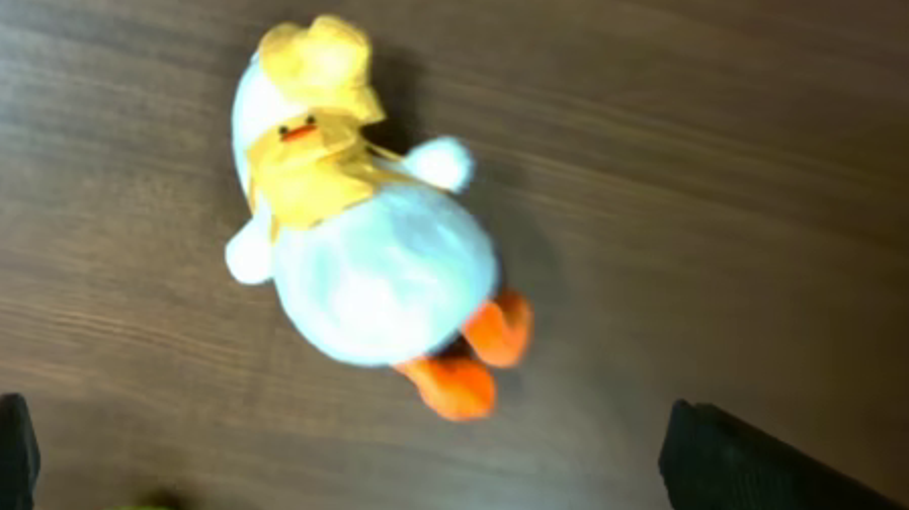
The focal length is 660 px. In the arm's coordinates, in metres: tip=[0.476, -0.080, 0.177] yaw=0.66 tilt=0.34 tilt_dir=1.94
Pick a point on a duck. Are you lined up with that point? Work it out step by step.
Duck: pixel (365, 241)
Going straight down, the gripper lands at: (330, 258)
Offset right in the picture: about 0.011 m
Offset up in the picture: about 0.006 m
Picture right, in the arm's axes = (cos(yaw), sin(yaw)) = (cos(0.66), sin(0.66)) = (0.790, 0.613)
Picture up, in the arm's axes = (-sin(yaw), cos(yaw)) = (-0.613, 0.790)
Move = offset right * picture right + offset up * picture up = 0.011 * (0.790, 0.613) + 0.006 * (-0.613, 0.790) = (0.005, 0.011) m
New position = tip + move = (0.476, -0.080) + (0.005, 0.011) = (0.481, -0.069) m
Length of the move = sqrt(0.005^2 + 0.011^2) = 0.012 m
Lined up (within 0.02 m)? 0.012 < 0.02, so yes
